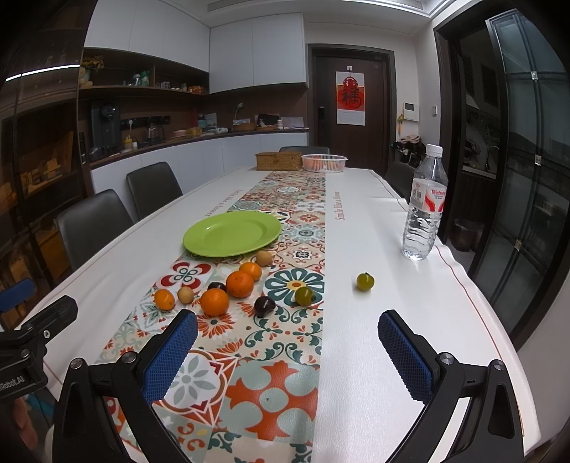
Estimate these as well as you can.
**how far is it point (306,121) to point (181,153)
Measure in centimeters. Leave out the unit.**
135.7

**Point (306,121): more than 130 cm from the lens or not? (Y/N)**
Y.

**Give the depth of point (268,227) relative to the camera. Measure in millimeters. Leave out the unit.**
489

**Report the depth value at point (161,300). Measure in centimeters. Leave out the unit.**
27.2

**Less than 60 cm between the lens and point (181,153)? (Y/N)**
N.

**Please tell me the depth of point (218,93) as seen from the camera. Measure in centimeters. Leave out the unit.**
182.7

